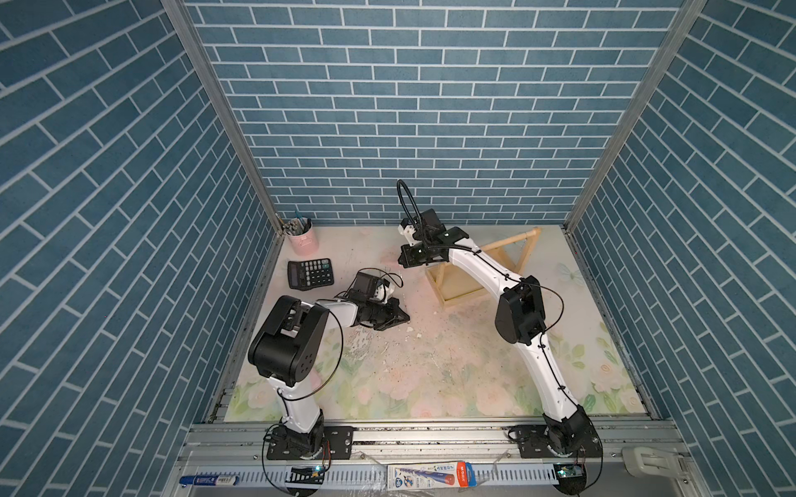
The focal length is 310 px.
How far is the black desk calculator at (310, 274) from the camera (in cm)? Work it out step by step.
Edges: (287, 276), (332, 271)
Actual size ≈ 14.7 cm
Size in the image = √((332 - 287)² + (276 - 271)²) = 45 px
Depth = focal length · actual size / size in the image = 310 · 14.7 / 45 = 101.3 cm
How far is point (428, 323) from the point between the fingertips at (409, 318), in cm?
6.5
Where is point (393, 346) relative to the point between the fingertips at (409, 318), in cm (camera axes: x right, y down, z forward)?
-4.7, 7.9, -2.6
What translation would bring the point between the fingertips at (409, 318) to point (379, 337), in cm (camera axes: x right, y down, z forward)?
-9.1, 5.6, -0.9
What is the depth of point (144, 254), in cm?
64.5
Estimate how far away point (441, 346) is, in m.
0.920
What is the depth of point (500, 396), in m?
0.831
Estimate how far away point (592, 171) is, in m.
1.079
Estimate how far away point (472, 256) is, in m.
0.698
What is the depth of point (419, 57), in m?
0.796
